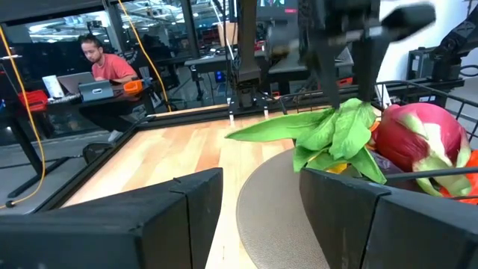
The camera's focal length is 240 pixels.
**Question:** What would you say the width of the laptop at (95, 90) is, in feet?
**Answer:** Approx. 0.4 feet

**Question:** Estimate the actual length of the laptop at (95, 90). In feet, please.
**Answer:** Approx. 0.8 feet

